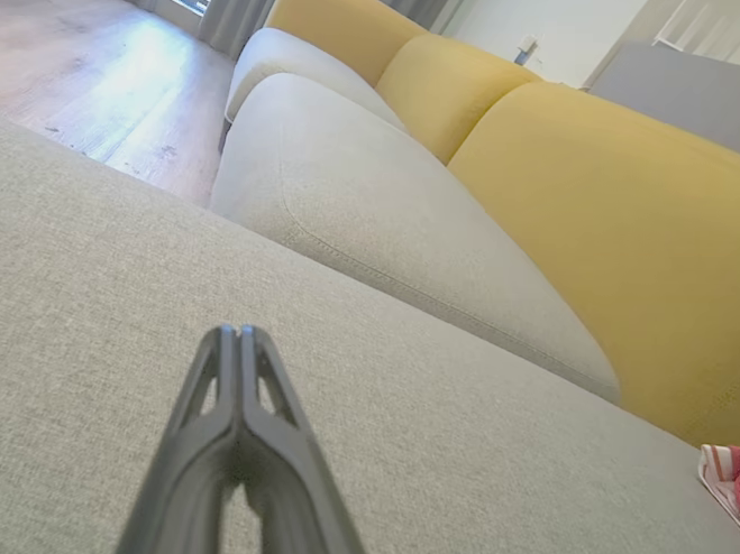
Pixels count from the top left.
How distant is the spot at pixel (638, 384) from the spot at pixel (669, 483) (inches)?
Around 17.1 in, point to point.

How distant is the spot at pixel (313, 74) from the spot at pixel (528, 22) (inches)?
Around 46.7 in, point to point.

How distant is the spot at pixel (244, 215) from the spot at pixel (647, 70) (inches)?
Around 58.5 in, point to point.

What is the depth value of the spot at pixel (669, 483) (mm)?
About 464 mm from the camera.

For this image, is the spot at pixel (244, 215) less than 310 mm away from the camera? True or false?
false

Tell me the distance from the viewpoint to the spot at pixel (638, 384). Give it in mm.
Looks like 873 mm.

